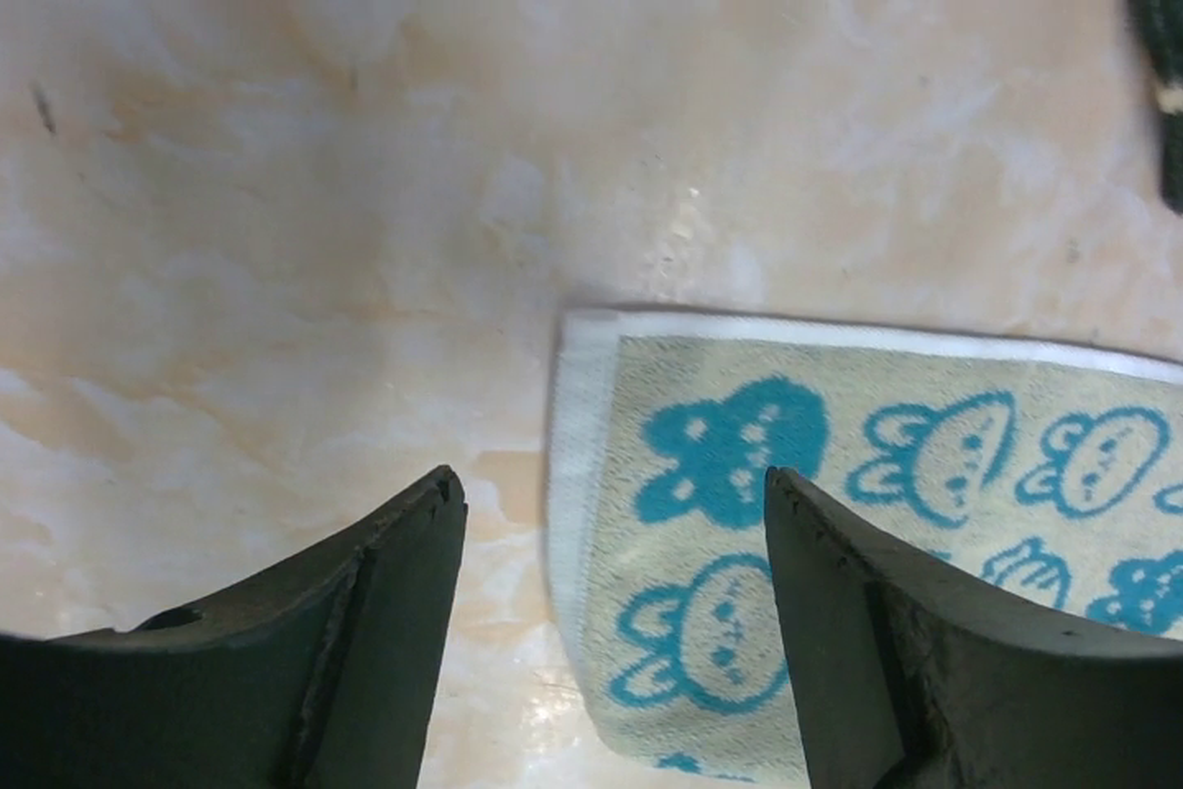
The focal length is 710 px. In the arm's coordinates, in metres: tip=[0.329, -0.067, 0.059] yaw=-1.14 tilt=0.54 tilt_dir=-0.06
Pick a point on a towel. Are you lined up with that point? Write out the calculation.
Towel: at (1081, 469)
Going straight down, the gripper lands at: (567, 402)
Gap right in the picture ≈ 0.199 m
Gap up in the picture ≈ -0.054 m
Picture right, in the arm's axes = (cos(yaw), sin(yaw)) = (cos(-1.14), sin(-1.14)) = (0.418, -0.909)
Picture up, in the arm's axes = (-sin(yaw), cos(yaw)) = (0.909, 0.418)
Move = gap right * picture right + gap up * picture up = 0.199 * (0.418, -0.909) + (-0.054) * (0.909, 0.418) = (0.034, -0.203) m
Goal = tip + move = (0.329, -0.067) + (0.034, -0.203) = (0.363, -0.270) m
Length of the move = sqrt(0.034^2 + (-0.203)^2) = 0.206 m
Lined up (within 0.02 m)? 0.206 >= 0.02, so no
